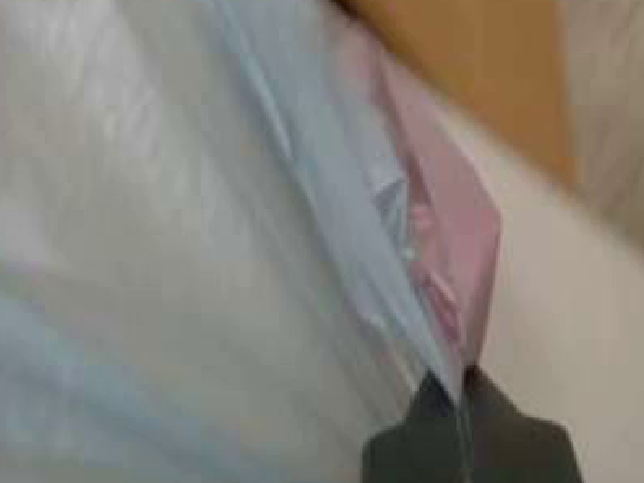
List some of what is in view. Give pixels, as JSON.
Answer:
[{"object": "trash can", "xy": [88, 180]}]

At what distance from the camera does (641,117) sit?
0.595 m

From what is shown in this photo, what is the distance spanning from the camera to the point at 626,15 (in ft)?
2.112

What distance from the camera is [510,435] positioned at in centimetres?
11.9

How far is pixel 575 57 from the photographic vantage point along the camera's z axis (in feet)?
2.171
